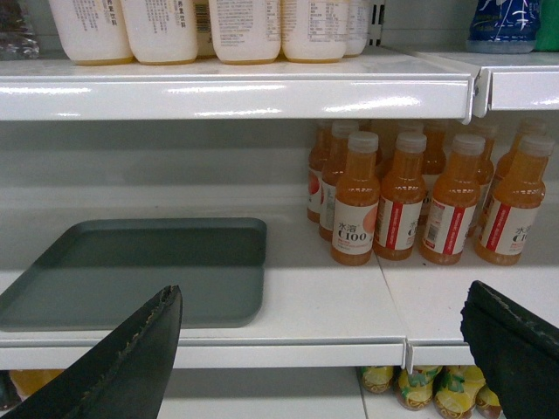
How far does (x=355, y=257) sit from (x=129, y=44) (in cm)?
39.0

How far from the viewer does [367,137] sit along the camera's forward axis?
459mm

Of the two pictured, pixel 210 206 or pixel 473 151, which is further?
pixel 210 206

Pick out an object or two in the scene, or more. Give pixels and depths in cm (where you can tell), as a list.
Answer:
- shelf lip (287, 354): 40.7 cm
- tray (140, 270)

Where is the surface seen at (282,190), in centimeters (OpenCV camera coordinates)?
(-0.7, -4.7, 68.4)

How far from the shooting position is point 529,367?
0.075 metres

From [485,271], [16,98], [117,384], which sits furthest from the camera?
[485,271]

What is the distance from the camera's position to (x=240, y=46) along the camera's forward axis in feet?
1.005

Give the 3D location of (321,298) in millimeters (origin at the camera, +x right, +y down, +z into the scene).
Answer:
(49, 113, 471)

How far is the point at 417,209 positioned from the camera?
50.9cm

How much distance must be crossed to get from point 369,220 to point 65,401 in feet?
1.523

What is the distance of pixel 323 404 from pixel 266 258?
307mm

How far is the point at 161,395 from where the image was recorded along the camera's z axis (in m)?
0.092

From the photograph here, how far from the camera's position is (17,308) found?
17.87 inches

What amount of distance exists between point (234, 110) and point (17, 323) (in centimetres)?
39.8

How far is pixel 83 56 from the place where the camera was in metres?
0.322

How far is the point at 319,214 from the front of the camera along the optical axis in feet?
2.030

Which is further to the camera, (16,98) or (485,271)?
(485,271)
